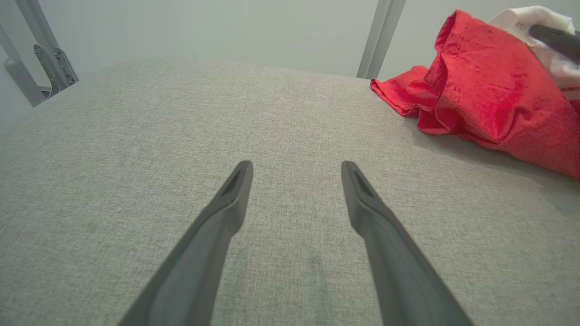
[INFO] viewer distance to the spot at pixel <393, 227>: 6.9 centimeters
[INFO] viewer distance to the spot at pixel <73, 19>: 62.0 centimeters
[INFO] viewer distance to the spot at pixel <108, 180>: 17.1 centimeters
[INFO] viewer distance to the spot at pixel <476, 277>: 14.5 centimeters
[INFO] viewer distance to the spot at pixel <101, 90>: 27.8 centimeters
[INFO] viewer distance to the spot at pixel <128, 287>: 12.4 centimeters
